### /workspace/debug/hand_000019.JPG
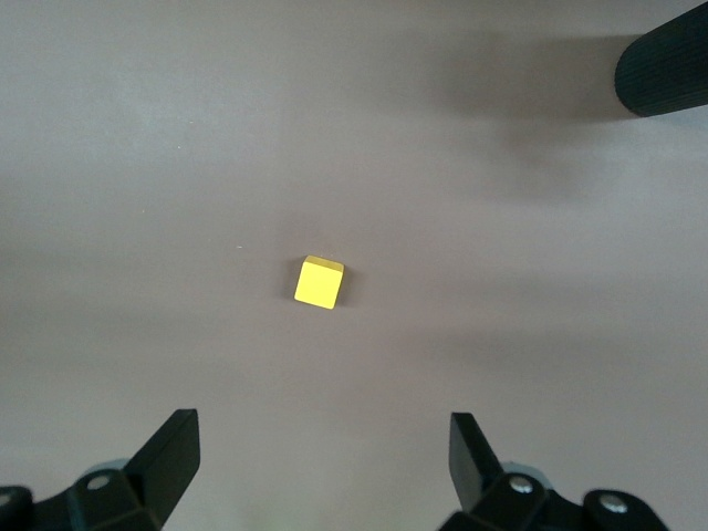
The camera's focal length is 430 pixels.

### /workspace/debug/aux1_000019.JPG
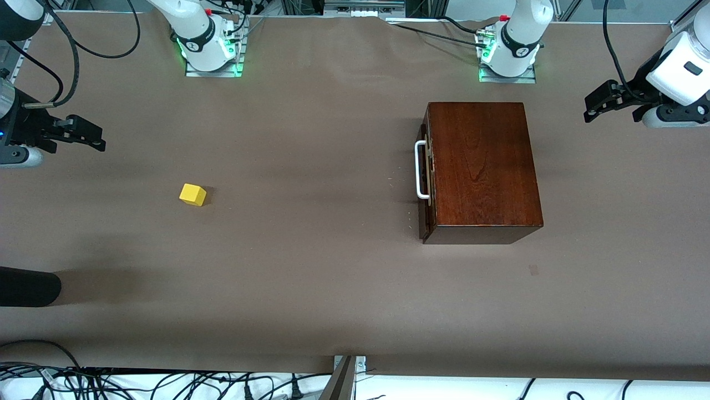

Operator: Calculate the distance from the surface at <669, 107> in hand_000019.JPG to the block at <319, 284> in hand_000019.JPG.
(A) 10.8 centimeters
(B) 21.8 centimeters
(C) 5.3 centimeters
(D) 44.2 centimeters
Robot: D
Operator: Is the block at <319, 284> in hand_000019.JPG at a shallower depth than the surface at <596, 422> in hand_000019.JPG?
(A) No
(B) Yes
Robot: B
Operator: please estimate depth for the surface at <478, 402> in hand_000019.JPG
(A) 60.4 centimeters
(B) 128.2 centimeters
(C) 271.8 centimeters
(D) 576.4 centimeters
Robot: A
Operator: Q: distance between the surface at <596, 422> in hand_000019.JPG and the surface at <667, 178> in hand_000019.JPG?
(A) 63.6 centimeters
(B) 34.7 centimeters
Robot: B
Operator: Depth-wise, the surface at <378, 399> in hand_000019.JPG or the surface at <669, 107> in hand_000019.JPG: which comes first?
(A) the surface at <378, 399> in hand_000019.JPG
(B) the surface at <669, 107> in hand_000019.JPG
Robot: B
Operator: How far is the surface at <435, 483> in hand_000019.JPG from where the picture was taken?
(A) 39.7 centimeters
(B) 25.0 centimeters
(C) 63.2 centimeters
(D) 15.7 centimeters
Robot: C
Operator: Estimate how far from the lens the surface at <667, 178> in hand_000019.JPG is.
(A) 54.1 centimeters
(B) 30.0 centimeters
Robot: A
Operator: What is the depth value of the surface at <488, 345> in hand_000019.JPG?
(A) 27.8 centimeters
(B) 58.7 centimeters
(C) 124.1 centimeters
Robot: B
